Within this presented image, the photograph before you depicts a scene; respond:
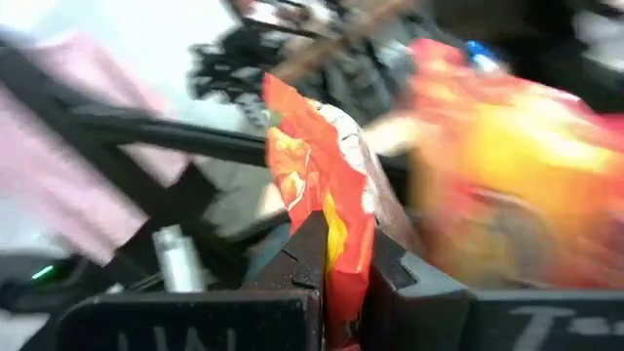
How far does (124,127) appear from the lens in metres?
0.267

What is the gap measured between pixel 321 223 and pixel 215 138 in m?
0.209

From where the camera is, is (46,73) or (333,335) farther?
(46,73)

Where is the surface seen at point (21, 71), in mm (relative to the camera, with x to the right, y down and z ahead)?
(-222, -79, 244)

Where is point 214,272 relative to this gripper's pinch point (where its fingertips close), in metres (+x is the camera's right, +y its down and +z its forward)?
(-0.110, 0.085, 0.226)

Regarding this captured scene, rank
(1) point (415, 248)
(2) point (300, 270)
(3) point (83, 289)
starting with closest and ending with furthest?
(2) point (300, 270)
(1) point (415, 248)
(3) point (83, 289)

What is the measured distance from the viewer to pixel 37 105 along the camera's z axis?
0.825 ft

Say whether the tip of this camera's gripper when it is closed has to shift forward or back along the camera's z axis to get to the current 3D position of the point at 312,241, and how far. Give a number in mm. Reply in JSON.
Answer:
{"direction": "back", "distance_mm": 29}

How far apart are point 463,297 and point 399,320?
2.2cm

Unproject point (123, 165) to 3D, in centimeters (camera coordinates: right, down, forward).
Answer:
(-16.8, -0.8, 28.6)

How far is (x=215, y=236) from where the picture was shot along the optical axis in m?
0.333

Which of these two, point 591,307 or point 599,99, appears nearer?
point 591,307

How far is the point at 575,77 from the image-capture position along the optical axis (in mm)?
224

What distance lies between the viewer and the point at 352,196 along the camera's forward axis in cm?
8.3

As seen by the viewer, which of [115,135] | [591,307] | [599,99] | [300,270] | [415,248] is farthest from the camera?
[115,135]

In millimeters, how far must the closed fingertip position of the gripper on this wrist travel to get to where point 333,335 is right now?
38

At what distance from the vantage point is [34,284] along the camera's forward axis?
0.392 metres

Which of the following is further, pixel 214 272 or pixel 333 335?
pixel 214 272

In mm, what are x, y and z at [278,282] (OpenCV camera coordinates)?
(-6, 21, 61)

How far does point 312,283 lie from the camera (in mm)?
61

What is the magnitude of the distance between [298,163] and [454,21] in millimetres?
181

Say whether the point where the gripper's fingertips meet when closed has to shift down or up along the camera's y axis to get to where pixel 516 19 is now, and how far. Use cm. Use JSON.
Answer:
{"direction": "up", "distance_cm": 12.1}

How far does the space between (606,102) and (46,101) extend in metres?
0.423

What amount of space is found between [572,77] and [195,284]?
354 mm

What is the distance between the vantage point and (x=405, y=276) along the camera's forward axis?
2.50 inches

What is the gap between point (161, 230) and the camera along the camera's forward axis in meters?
0.319

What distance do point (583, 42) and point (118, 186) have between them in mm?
387
